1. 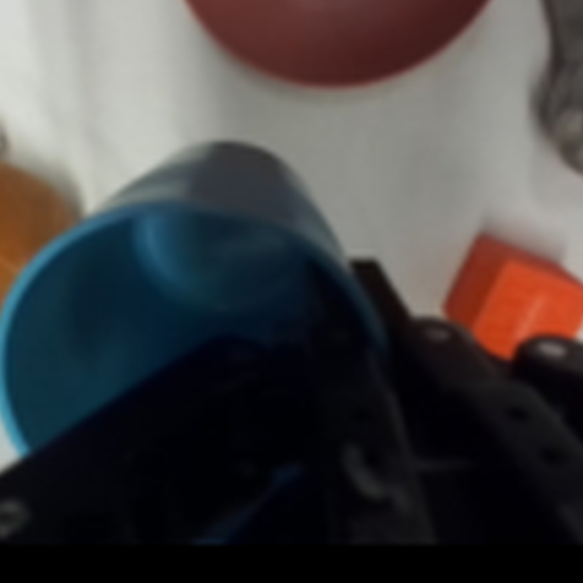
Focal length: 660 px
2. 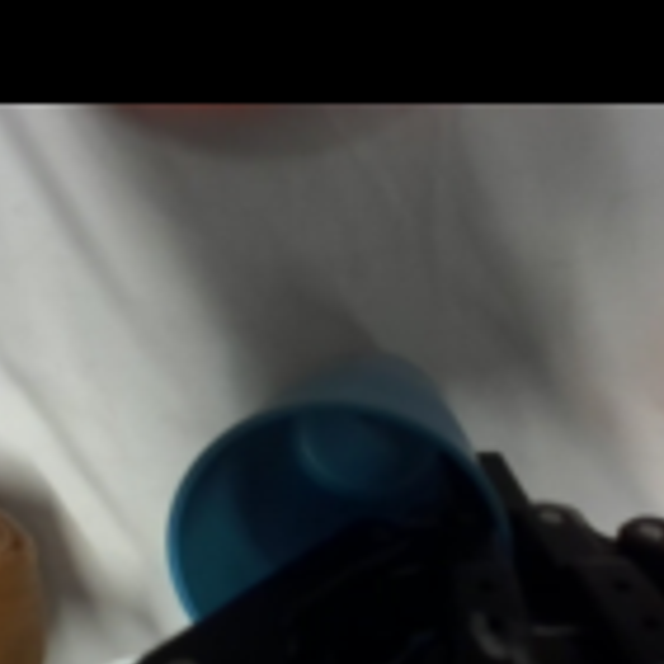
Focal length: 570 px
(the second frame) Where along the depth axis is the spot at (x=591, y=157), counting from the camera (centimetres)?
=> 19.1 cm, roughly.
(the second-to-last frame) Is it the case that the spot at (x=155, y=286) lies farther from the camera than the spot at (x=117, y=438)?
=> Yep.
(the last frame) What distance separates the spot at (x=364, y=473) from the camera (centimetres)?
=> Looks like 19.0 cm.
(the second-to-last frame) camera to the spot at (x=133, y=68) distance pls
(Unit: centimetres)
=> 38.8 cm or so.
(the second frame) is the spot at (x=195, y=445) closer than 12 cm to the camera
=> Nope.
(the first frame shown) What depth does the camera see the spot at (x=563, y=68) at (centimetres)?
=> 36.9 cm from the camera.
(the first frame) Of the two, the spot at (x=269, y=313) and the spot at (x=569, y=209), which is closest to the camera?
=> The spot at (x=269, y=313), by the look of it.
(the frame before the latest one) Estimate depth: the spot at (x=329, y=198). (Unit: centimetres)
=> The depth is 41.8 cm.
